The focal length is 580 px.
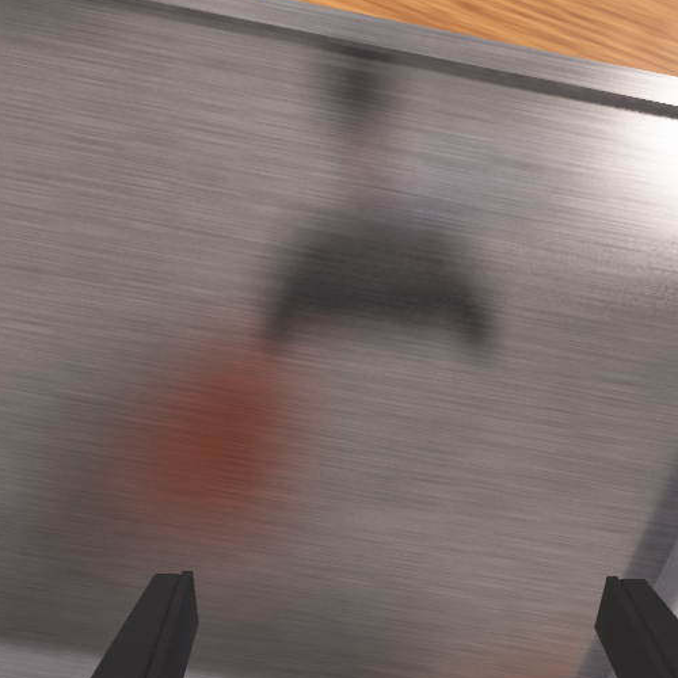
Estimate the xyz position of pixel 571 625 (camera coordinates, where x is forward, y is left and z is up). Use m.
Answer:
(0.182, -0.073, -0.090)

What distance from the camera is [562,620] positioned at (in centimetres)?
18.1

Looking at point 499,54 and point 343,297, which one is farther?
point 343,297

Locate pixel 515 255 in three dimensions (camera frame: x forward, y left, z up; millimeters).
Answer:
(137, -42, 20)

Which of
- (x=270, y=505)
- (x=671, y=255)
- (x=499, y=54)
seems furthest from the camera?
(x=270, y=505)

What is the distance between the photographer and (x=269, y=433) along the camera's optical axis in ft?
0.519

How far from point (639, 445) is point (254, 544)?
11.3cm

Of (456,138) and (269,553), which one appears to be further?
(269,553)

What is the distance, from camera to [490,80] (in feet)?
0.403

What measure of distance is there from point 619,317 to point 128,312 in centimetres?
12.3

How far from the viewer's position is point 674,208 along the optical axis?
0.433 feet

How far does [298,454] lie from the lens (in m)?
0.161

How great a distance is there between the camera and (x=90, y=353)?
0.494 ft

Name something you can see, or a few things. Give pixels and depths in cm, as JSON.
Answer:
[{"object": "tray", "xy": [323, 345], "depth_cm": 14.8}]

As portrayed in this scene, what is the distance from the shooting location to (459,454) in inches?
6.27

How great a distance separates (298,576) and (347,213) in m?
0.112

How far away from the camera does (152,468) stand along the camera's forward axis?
0.538ft

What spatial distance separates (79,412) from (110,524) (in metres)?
0.038
